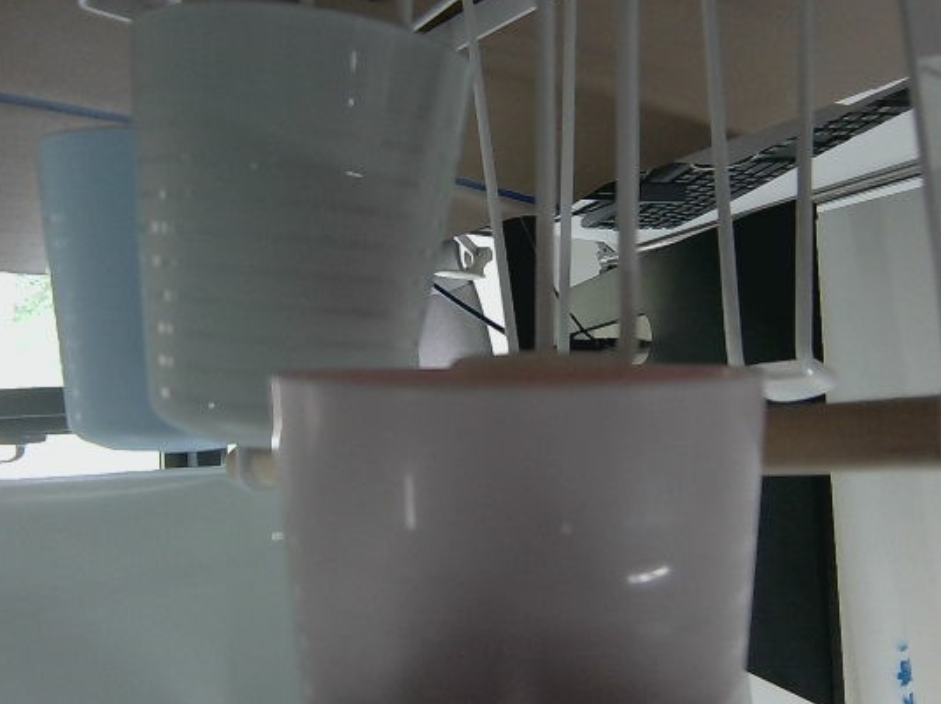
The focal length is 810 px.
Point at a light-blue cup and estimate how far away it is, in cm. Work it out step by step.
Pixel: (88, 167)
Opposite edges: (58, 133), (150, 449)
Apparent size = √((150 − 58)² + (449 − 133)²) = 329 px
Real size ≈ 8.4 cm
Distance from the camera = focal length × real size ÷ apparent size = 810 × 8.4 ÷ 329 = 20.7 cm
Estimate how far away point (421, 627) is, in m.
0.099
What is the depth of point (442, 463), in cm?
9.3
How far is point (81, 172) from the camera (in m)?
0.201
